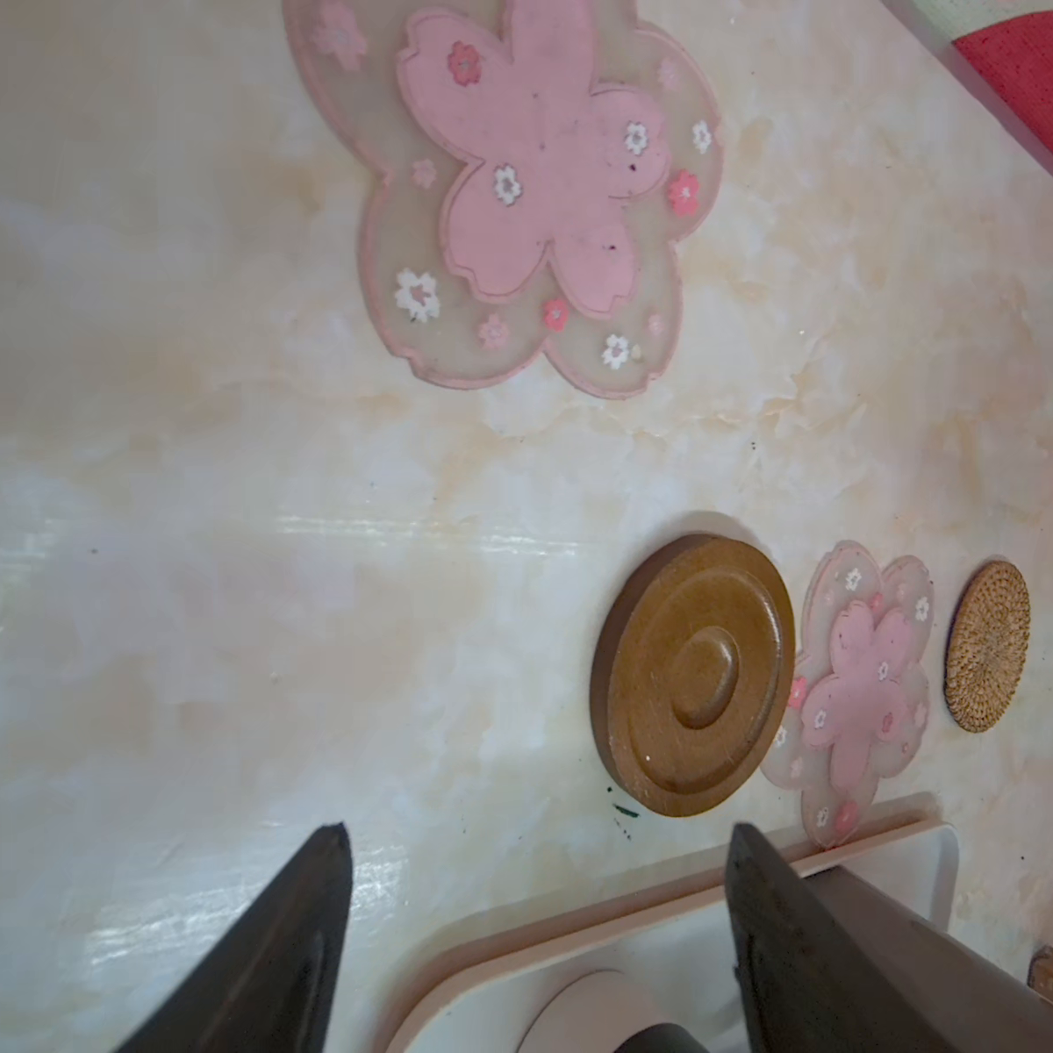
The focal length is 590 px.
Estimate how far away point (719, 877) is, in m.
0.28
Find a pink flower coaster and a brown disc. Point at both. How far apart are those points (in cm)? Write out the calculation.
Pink flower coaster: at (851, 729), depth ≈ 32.0 cm
Brown disc: at (699, 630), depth ≈ 24.3 cm
Offset across the image ≈ 12.3 cm
Depth offset = 32.0 − 24.3 = 7.7 cm
Total distance = √(offset across the image² + depth offset²) = √(12.3² + 7.7²) = 14.5 cm
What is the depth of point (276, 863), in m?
0.17
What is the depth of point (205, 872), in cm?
16.2
